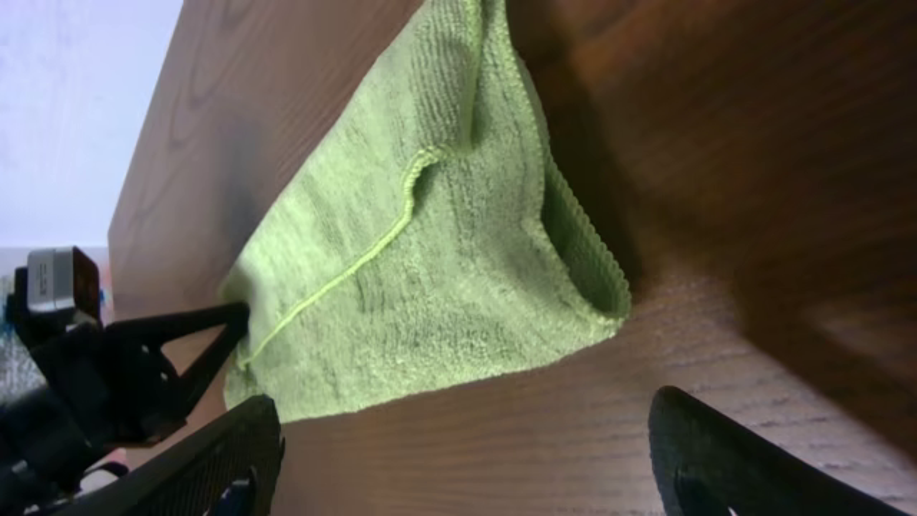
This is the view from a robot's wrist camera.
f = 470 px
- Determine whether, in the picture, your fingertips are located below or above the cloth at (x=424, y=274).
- below
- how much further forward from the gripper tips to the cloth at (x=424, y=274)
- 0.082 m
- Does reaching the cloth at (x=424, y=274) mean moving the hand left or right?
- left
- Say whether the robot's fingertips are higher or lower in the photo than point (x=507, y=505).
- higher
